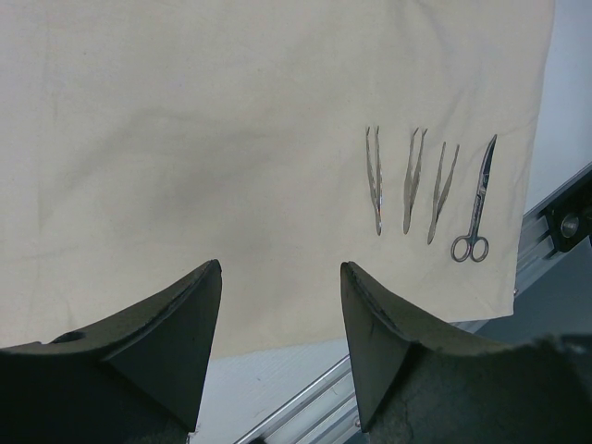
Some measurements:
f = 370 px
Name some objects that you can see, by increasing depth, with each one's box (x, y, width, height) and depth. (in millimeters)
- beige cloth: [0, 0, 553, 355]; 269 mm
- metal tweezers: [365, 126, 18, 110]; 340 mm
- metal tweezers: [403, 128, 24, 106]; 351 mm
- metal tweezers: [427, 142, 33, 103]; 367 mm
- metal surgical scissors: [450, 134, 47, 129]; 393 mm

